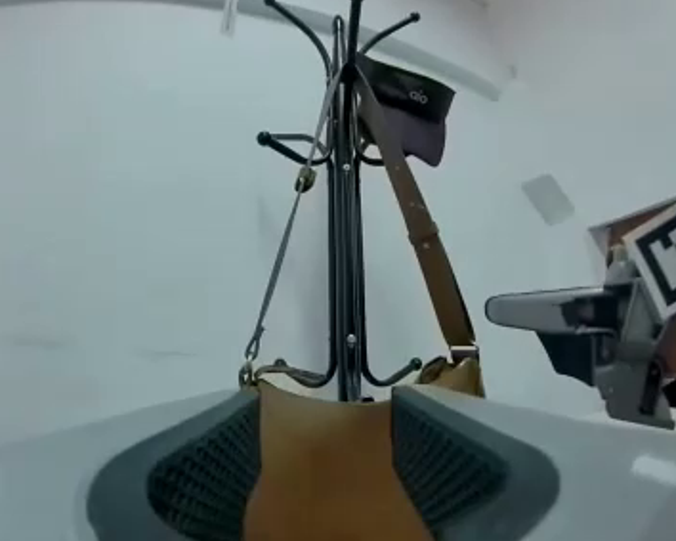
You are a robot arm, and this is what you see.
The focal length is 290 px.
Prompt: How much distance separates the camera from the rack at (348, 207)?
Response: 0.410 m

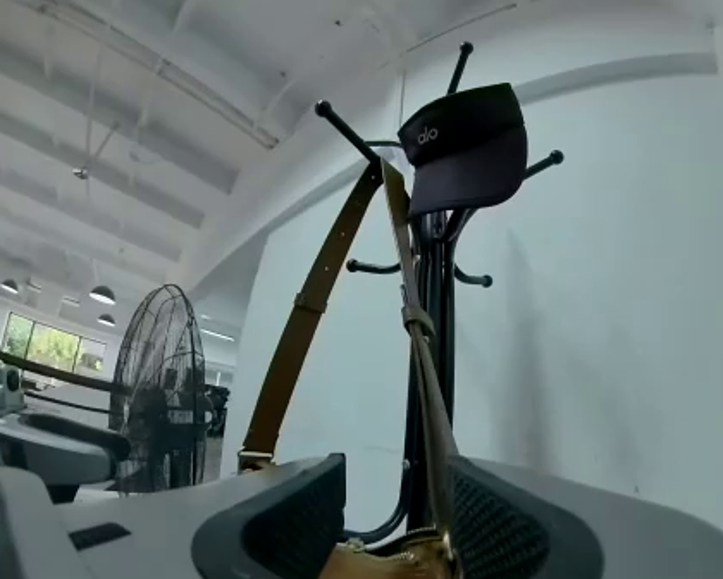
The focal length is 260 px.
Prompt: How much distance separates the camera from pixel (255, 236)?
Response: 1.756 m

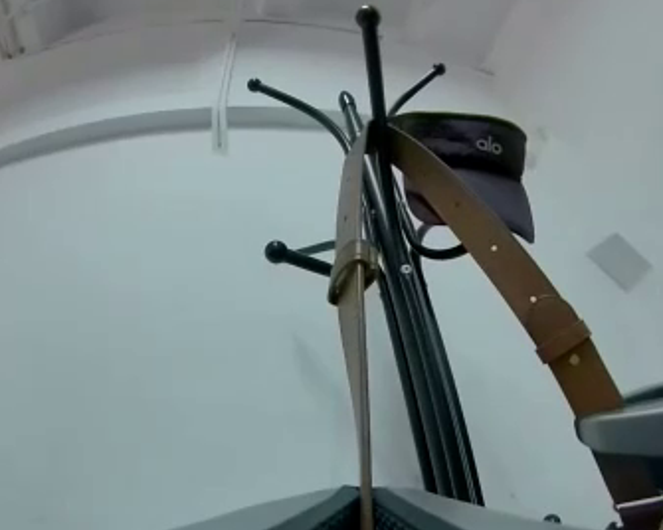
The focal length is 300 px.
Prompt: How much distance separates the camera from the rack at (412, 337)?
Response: 0.268 m

